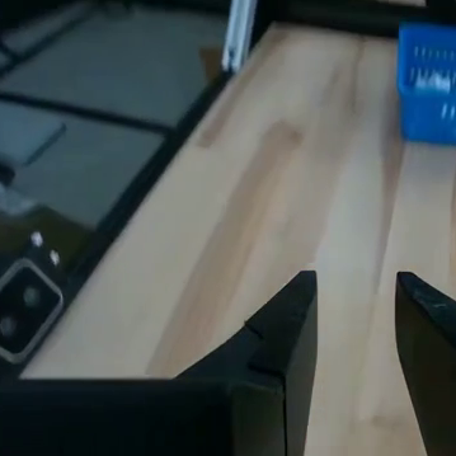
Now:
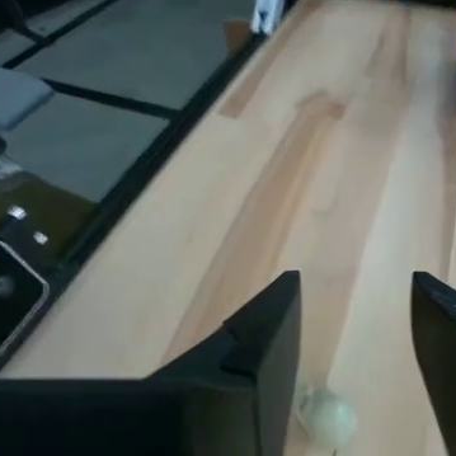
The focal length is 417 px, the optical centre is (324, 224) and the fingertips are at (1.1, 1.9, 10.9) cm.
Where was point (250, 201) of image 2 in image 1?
[223, 220]
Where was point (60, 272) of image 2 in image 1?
[69, 283]
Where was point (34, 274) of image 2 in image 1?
[53, 286]
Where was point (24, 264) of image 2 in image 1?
[46, 279]
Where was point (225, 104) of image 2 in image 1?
[199, 137]
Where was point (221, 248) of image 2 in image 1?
[199, 260]
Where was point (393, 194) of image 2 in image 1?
[340, 209]
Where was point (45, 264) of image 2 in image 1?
[59, 278]
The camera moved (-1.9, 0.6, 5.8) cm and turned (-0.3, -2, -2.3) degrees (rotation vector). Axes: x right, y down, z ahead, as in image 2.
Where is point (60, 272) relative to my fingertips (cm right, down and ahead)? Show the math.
Match in image 1: (69, 283)
Lens distortion: small
Corrected for the turn = (69, 283) rotated by (0.3, 2, 2.3) degrees = (87, 270)
Shift in x = 87 - 60 = 27 px
Pixels from centre = 87 - 324 = -237 px
Depth = (focal length * move right - pixels from centre * move ahead) / shift = (417 * (-1.9) - (-237) * 5.8) / 27 = (-792.3 - (-1374.6)) / 27 = 582.3 / 27 = 21.6 cm
Right of the camera ~ -13.8 cm
Down from the camera ~ 2.5 cm
Offset = (right, down, depth) - fingertips = (-13.8, 2.5, 21.6) - (1.1, 1.9, 10.9) = (-14.9, 0.6, 10.7) cm
Between the fingers? no
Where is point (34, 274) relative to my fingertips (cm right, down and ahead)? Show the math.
Match in image 1: (53, 286)
Lens distortion: small
Corrected for the turn = (53, 286) rotated by (0.3, 2, 2.3) degrees = (71, 272)
Shift in x = 71 - 34 = 37 px
Pixels from centre = 71 - 324 = -253 px
Depth = (focal length * move right - pixels from centre * move ahead) / shift = (417 * (-1.9) - (-253) * 5.8) / 37 = (-792.3 - (-1467.4)) / 37 = 675.1 / 37 = 18.2 cm
Right of the camera ~ -12.8 cm
Down from the camera ~ 2.2 cm
Offset = (right, down, depth) - fingertips = (-12.8, 2.2, 18.2) - (1.1, 1.9, 10.9) = (-13.9, 0.3, 7.3) cm
Between the fingers? no
